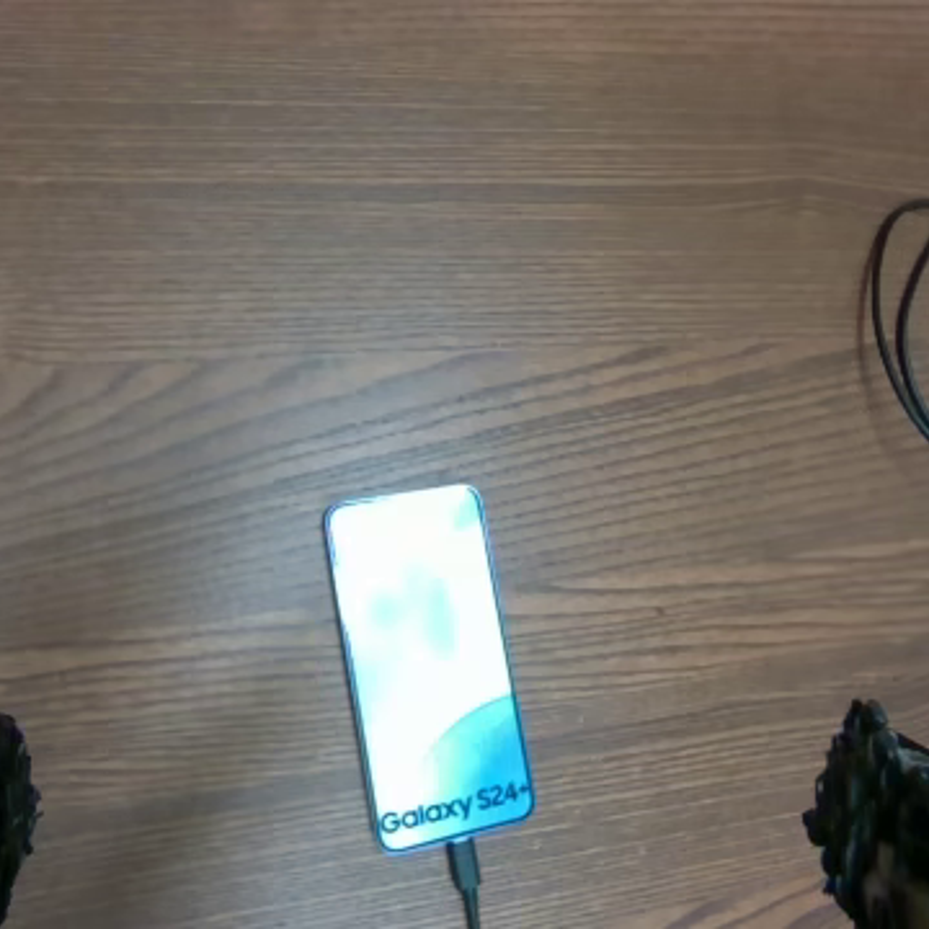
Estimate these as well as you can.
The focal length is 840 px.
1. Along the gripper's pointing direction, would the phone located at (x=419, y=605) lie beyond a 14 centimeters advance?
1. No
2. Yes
2.
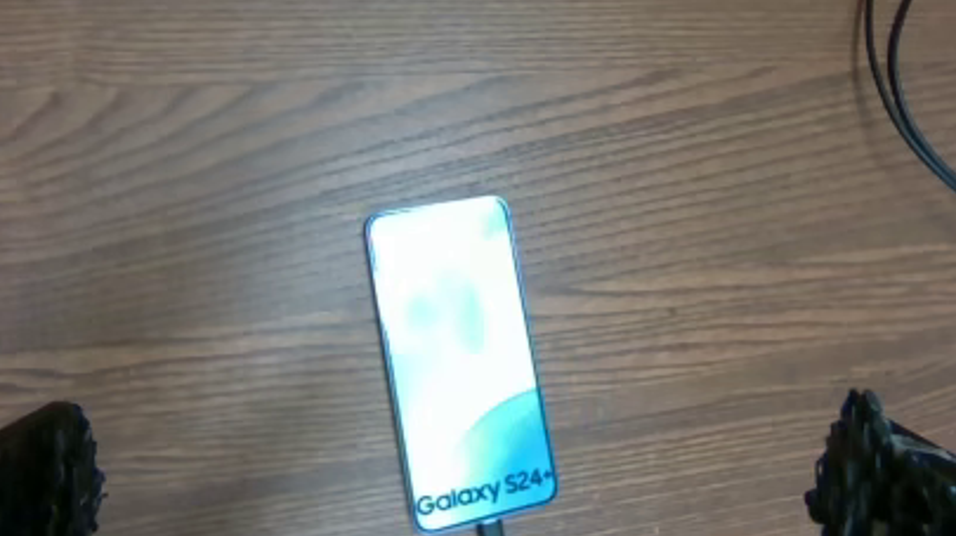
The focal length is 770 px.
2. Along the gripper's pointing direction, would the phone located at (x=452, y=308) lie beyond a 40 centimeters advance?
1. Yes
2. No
2.
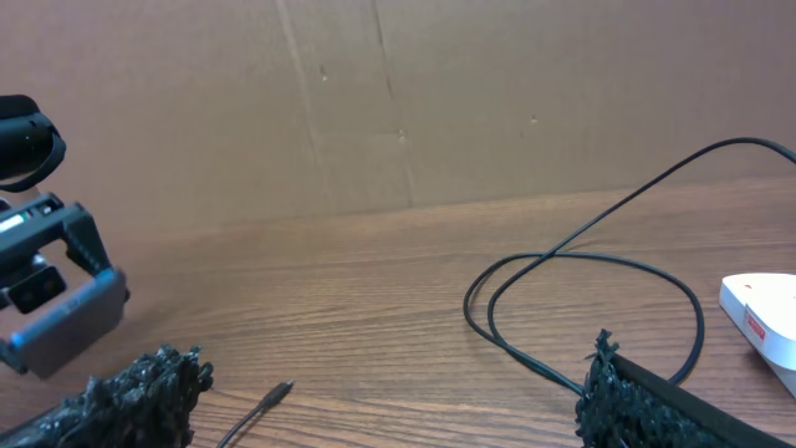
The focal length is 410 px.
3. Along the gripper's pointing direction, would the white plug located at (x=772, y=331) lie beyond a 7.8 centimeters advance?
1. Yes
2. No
1.
